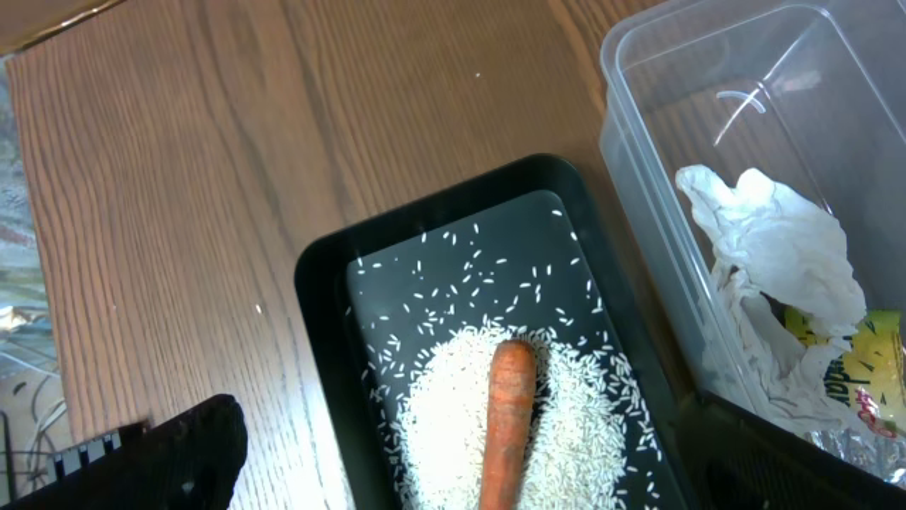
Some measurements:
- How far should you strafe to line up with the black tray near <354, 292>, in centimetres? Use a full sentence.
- The lateral move that lines the hand up with the black tray near <354, 292> is 7.0 cm to the left.
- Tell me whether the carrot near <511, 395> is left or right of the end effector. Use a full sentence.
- In this image, the carrot near <511, 395> sits on the gripper's right.
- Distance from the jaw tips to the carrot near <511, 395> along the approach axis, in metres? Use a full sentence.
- Looking down the gripper's axis, the fingertips are behind the carrot near <511, 395> by 0.132 m.
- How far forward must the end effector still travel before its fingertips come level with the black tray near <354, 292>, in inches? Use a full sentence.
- The gripper's remaining advance to be level with the black tray near <354, 292> is 8.0 in.
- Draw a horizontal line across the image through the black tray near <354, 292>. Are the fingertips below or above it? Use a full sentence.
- The fingertips appear below the black tray near <354, 292> in the image.
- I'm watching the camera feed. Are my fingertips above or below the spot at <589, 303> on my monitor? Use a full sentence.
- In the image, the fingertips are below the spot at <589, 303>.
